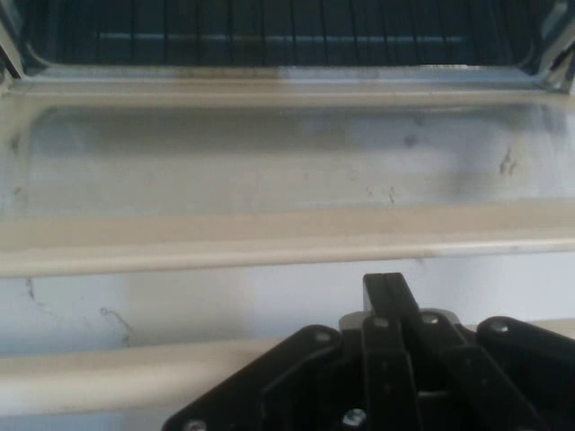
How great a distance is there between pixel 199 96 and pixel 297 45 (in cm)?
9.8

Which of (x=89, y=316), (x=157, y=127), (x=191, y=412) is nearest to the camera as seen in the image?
(x=191, y=412)

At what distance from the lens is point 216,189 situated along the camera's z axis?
408 mm

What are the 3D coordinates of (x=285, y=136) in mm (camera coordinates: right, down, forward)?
(-2, -62, 429)

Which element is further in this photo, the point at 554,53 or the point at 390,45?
the point at 390,45

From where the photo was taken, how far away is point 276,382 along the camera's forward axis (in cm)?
11.6

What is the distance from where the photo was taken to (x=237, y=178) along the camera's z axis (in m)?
0.413

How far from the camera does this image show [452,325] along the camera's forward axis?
135mm

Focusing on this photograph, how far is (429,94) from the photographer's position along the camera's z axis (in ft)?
1.374

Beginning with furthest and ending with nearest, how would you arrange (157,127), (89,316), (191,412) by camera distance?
(157,127), (89,316), (191,412)

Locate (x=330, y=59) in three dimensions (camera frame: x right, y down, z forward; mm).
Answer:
(34, -125, 439)

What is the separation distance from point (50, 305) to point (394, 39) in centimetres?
33.2

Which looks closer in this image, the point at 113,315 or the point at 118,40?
the point at 113,315

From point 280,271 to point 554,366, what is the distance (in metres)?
0.273

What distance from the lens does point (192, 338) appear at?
1.209 feet

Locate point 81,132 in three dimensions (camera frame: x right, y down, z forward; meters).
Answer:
(-0.156, -0.062, 0.413)

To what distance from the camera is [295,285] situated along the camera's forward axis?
0.388 metres

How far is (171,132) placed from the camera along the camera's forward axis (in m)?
0.421

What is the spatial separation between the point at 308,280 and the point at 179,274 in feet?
0.301

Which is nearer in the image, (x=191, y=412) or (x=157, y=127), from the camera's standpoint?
(x=191, y=412)

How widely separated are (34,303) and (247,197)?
16.2 cm

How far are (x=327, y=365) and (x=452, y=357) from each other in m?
0.029

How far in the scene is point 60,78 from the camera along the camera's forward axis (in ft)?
1.227
